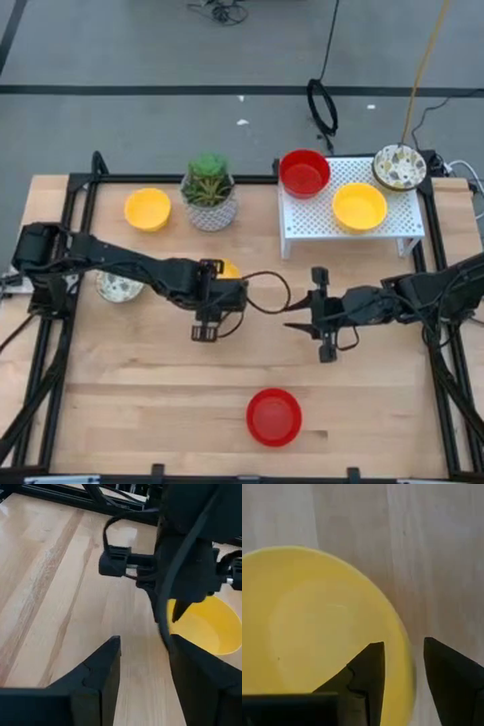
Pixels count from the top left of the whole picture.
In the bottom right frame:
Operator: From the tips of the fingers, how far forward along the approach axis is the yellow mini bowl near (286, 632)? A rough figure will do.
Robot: 3 centimeters
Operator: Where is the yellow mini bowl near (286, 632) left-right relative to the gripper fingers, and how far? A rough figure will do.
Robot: Left 7 centimeters
